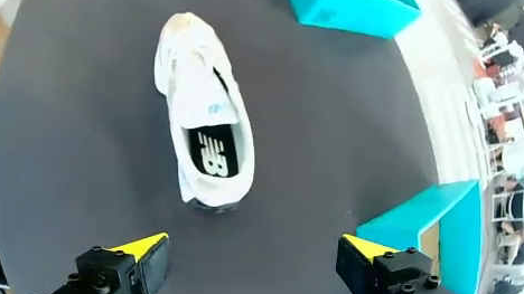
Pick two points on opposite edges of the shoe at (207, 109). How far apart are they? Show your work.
Real size ≈ 8.4 cm
Opposite edges: (169, 118), (244, 101)
Size in pixels = sqrt((244 - 169)^2 + (118 - 101)^2) = 77 px
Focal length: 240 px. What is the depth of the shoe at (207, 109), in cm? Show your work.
Distance from the camera = focal length * real size / size in pixels = 240 * 8.4 / 77 = 26.2 cm
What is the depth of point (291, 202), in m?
0.35
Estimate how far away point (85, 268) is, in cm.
6.2
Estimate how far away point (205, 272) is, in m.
0.30
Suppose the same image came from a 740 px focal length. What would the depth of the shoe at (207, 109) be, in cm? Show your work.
Distance from the camera = focal length * real size / size in pixels = 740 * 8.4 / 77 = 80.7 cm
